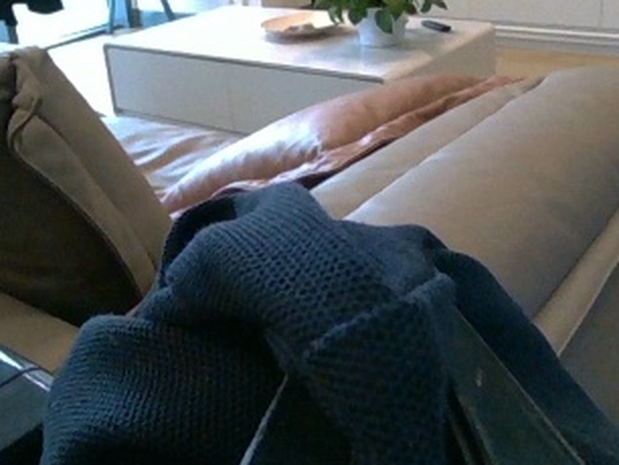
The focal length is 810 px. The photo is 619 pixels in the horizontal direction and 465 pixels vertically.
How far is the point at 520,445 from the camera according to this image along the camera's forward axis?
7.0cm

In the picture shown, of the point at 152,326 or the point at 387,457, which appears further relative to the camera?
the point at 152,326

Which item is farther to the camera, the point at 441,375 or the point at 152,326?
the point at 152,326

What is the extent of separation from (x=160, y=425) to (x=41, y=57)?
60.0 cm

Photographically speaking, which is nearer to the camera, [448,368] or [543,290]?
[448,368]

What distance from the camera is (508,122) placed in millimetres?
913

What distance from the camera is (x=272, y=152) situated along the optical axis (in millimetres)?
1147

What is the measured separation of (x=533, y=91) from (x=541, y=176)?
268mm

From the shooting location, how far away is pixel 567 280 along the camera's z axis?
2.497 feet

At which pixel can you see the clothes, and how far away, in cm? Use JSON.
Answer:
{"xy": [174, 423], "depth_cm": 8.9}

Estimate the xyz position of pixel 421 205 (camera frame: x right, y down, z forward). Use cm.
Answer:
(10.0, -2.5, 72.8)

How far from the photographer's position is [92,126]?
0.700 m

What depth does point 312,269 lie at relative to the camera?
78mm

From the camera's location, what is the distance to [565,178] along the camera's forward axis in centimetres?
82.0

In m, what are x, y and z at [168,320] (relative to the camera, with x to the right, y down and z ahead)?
(-0.016, 0.010, 0.093)

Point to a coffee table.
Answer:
(255, 59)

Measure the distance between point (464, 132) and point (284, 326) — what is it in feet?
3.058

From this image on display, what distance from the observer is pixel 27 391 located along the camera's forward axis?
0.294m

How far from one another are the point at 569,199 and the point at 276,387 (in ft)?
2.494
